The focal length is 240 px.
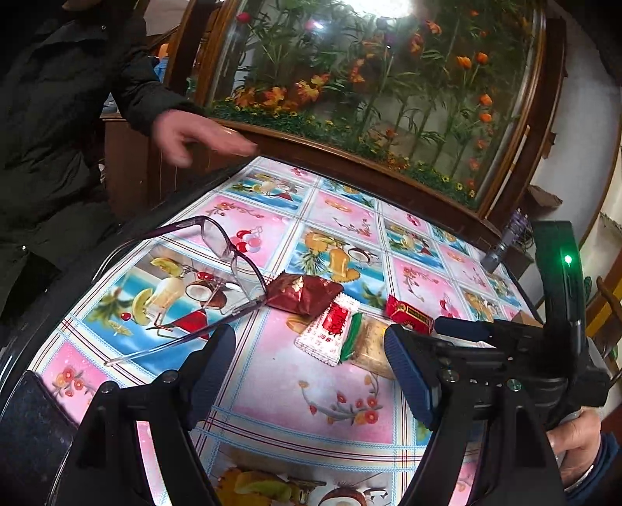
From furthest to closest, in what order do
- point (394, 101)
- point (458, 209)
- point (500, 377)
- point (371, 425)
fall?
1. point (458, 209)
2. point (394, 101)
3. point (371, 425)
4. point (500, 377)

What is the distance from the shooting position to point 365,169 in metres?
1.159

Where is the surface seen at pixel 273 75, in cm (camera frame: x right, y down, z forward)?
(-19.1, -96.5, 94.8)

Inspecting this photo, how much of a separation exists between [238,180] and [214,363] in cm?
39.4

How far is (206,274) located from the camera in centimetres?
22.1

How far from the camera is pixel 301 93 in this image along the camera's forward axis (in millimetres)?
985

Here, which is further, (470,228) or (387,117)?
(470,228)

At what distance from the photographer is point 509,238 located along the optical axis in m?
0.444

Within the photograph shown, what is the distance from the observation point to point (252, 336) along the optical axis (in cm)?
18.6

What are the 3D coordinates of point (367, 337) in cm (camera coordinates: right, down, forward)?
(5.1, 6.7, 20.2)

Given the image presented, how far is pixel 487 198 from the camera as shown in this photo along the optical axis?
1.176 metres

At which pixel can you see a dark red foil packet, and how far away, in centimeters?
(302, 293), 19.9 centimeters

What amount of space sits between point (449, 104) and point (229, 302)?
1476mm

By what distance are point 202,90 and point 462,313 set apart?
1.424 meters

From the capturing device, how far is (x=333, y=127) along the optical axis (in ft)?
3.683

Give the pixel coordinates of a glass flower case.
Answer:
(381,78)

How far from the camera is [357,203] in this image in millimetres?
490

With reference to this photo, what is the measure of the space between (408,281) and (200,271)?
272 millimetres

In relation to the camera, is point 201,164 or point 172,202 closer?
point 172,202
